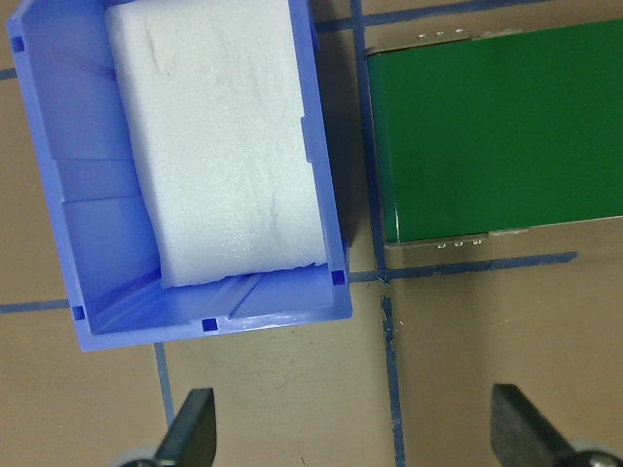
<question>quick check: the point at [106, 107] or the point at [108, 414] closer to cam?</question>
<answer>The point at [106, 107].</answer>
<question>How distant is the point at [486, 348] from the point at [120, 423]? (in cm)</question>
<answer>39.5 centimetres.</answer>
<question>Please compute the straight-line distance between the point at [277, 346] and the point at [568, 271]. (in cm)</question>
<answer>29.2 centimetres.</answer>
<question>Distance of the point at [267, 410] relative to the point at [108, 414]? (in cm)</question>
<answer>17.5 centimetres.</answer>
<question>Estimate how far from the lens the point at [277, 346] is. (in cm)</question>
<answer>46.4 centimetres.</answer>
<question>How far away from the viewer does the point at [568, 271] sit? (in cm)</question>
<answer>43.0 centimetres.</answer>
